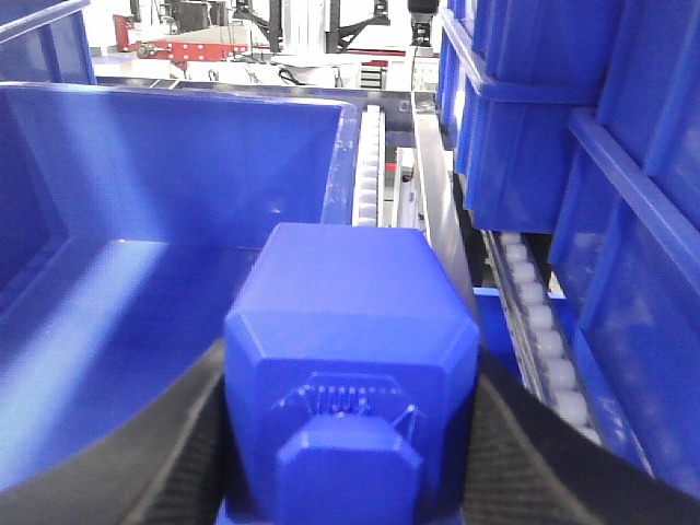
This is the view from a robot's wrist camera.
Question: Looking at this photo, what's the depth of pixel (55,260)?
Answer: 22.6 in

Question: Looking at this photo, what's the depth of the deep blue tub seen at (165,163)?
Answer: 21.7 in

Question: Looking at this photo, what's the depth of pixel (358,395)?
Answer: 3.3 in

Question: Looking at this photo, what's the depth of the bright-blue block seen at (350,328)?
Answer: 3.5 in

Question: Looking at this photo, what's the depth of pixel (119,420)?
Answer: 16.1 in

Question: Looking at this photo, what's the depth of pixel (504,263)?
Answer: 24.7 in

